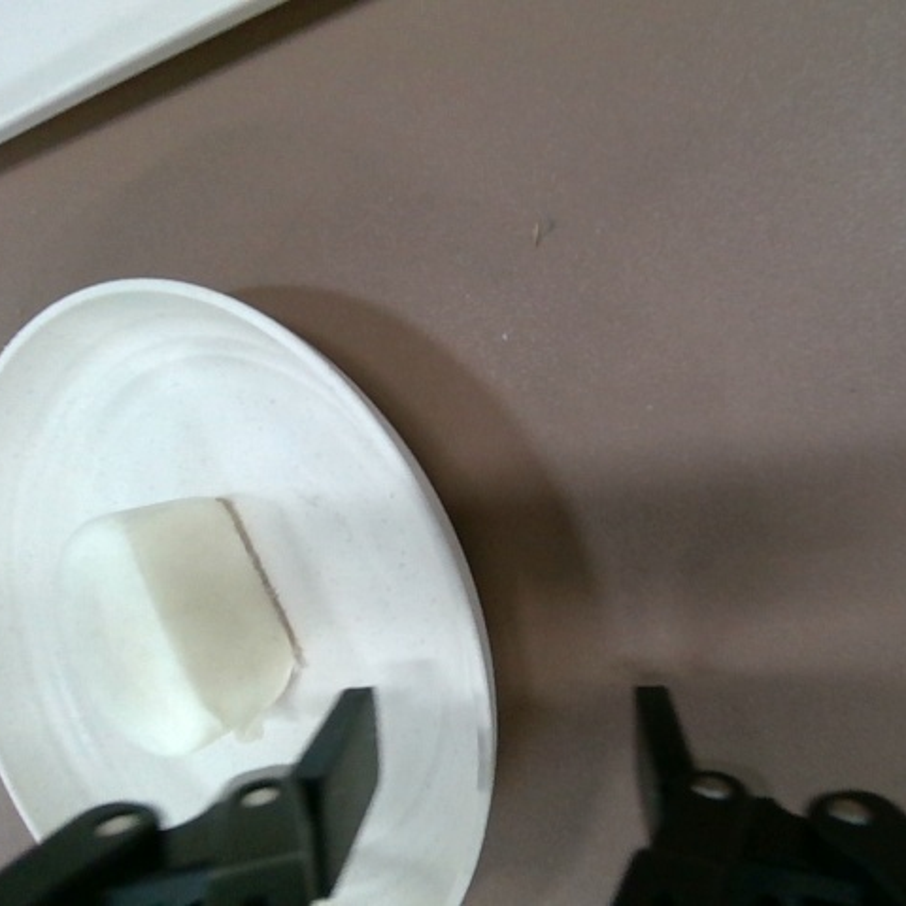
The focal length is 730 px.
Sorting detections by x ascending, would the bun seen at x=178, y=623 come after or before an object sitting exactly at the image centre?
before

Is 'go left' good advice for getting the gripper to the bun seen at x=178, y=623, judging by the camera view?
yes

